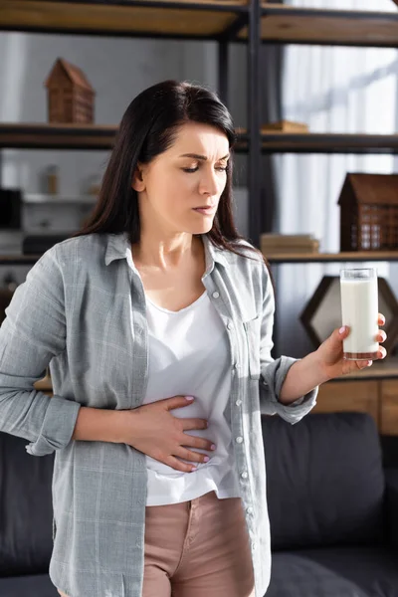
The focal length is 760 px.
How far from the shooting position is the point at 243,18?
247 cm

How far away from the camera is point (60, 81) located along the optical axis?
2562 millimetres

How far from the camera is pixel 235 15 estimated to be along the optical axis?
2496 mm

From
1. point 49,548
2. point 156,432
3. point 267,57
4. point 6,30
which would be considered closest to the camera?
point 156,432

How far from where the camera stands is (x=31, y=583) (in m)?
2.10

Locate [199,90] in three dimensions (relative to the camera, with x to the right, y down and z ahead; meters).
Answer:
(0.00, -0.35, 1.28)

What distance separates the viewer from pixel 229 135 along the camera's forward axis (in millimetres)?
1293

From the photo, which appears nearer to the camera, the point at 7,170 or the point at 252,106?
the point at 252,106

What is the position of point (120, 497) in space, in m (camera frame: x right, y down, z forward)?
(-0.13, 0.32, 1.22)

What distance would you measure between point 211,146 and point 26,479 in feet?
4.55

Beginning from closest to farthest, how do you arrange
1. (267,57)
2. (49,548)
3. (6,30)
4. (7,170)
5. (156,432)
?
(156,432) → (49,548) → (6,30) → (267,57) → (7,170)

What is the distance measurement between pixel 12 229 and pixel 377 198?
2.14 meters

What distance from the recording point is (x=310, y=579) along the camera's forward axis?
6.89ft

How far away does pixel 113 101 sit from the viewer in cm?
500

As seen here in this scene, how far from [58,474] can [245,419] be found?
1.11 feet

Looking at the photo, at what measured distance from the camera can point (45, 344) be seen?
1229 millimetres

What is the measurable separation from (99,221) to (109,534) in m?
0.53

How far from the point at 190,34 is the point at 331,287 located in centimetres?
106

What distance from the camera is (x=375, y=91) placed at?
3.39 m

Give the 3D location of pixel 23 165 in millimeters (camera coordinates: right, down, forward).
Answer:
(-1165, -881, 5035)

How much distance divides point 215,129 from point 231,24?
4.96ft

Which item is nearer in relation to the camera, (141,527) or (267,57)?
(141,527)

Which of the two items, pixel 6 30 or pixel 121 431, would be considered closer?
pixel 121 431
